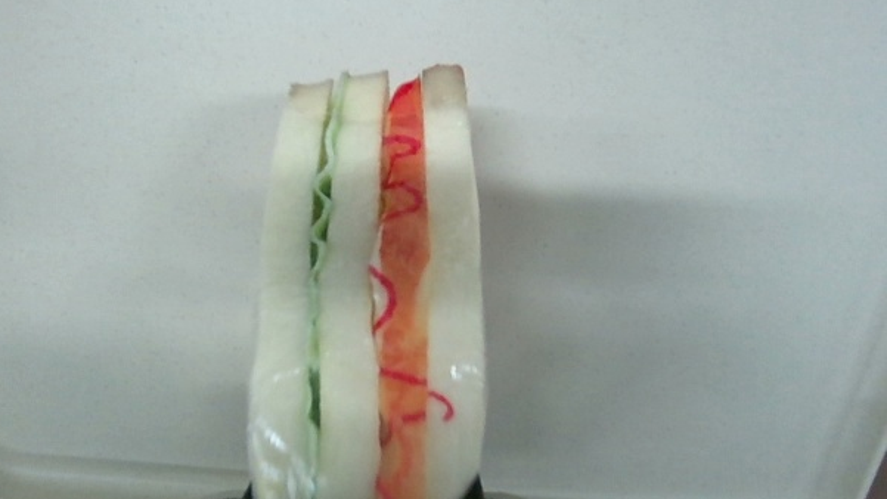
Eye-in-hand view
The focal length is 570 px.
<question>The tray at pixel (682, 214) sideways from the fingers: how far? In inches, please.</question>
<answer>4.2 inches right</answer>
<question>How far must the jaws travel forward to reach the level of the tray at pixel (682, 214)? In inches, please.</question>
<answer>2.1 inches</answer>
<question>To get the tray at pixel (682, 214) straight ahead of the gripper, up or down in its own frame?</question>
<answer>up</answer>
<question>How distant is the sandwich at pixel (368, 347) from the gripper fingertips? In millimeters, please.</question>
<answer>60 millimeters</answer>
